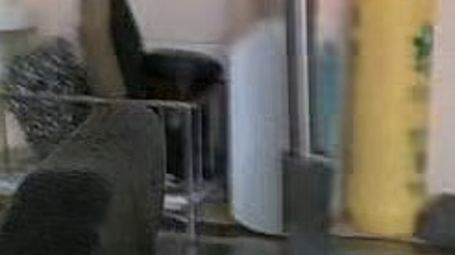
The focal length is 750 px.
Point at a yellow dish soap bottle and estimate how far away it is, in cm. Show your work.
Position in the image: (394, 12)
Endpoints: (352, 66), (429, 77)
Span in the image = √((429 − 352)² + (77 − 66)²) = 78 px
Real span ≈ 4.7 cm
Distance = focal length × real span ÷ span in the image = 750 × 4.7 ÷ 78 = 45.2 cm
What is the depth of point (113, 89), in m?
0.455
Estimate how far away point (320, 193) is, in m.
0.362
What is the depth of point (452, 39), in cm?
47.3
